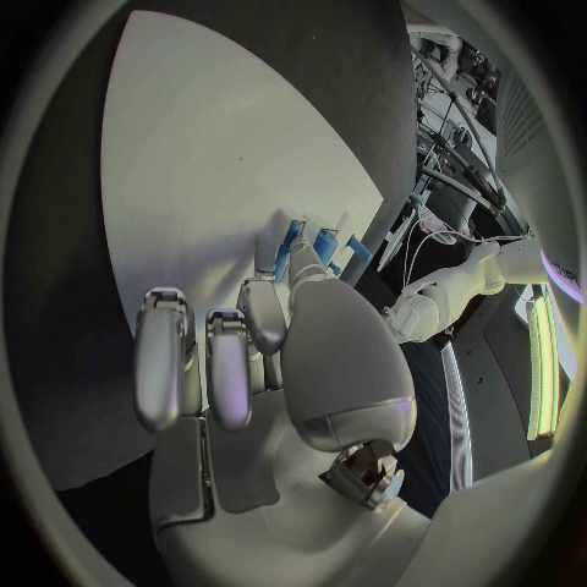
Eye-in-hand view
Input: Does the camera see point (219, 173) at a greater distance than point (206, 251)?
Output: no
Input: i need the depth for point (420, 416)
Output: 112.3 cm
Input: As seen in the photo, which lies farther from the camera: point (416, 322) or point (198, 228)?
Output: point (416, 322)
Input: Distance of point (316, 136) from the lens?
Output: 9.9 cm
Input: Not the pixel distance, the real one: how far is point (219, 173) from point (287, 122)?
Output: 4.9 cm
Input: If I'm looking through this camera, how far away is point (287, 122)?
Output: 8.0 cm
Input: Roughly how far is point (416, 322) from point (316, 136) in the actual scene?
Output: 34.0 cm
